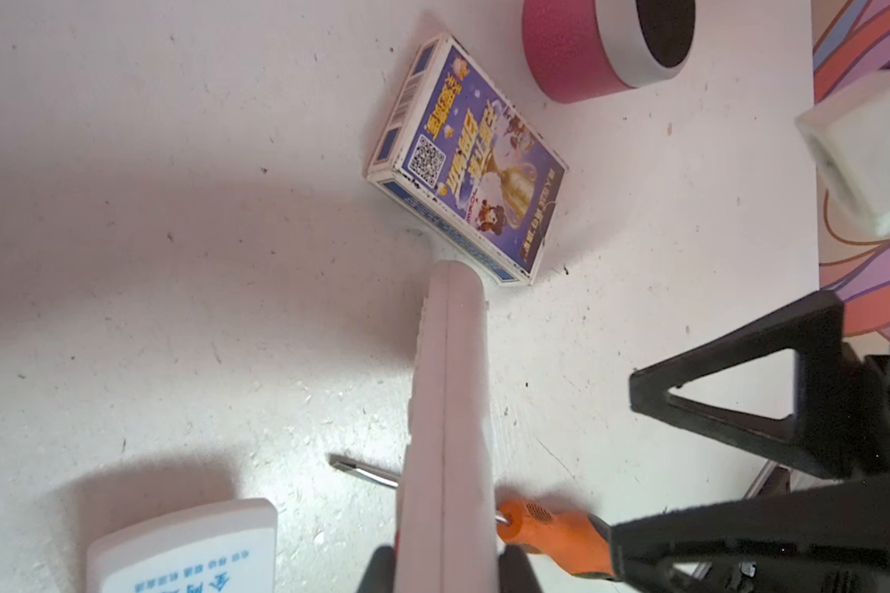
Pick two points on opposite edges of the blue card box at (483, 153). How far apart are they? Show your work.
Real size ~ 6.3 cm
Edge pixels: (428, 225), (517, 110)
Size in the image = sqrt((517 - 428)**2 + (225 - 110)**2) = 145 px
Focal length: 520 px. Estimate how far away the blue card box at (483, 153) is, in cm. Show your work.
Depth = focal length * real size / size in the image = 520 * 6.3 / 145 = 22.6 cm
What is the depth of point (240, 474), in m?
0.174
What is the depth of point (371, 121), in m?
0.200
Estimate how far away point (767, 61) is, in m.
0.453
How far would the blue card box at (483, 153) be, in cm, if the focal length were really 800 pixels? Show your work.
Depth = focal length * real size / size in the image = 800 * 6.3 / 145 = 34.8 cm
